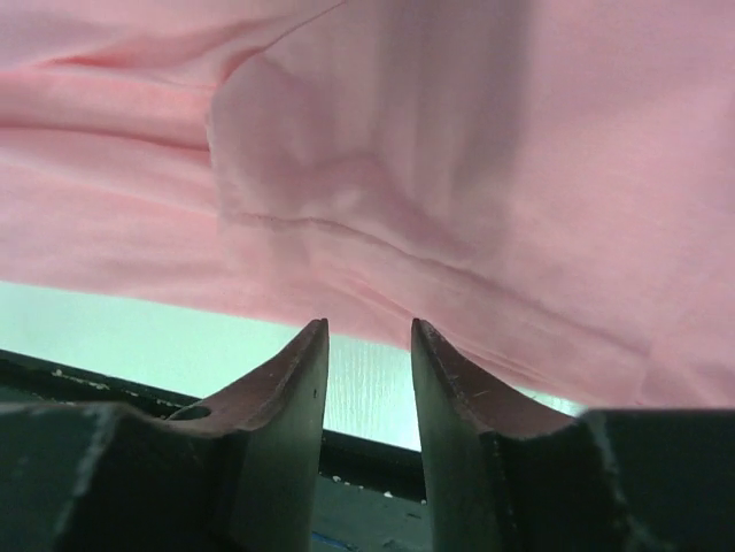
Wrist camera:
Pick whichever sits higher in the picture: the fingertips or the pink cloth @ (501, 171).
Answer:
In the picture, the pink cloth @ (501, 171) appears higher than the fingertips.
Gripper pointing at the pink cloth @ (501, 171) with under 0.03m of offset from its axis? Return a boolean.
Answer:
false
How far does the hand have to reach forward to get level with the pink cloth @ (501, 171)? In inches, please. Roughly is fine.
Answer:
2in more.
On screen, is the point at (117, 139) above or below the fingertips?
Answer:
In the picture, the point at (117, 139) is above the fingertips.
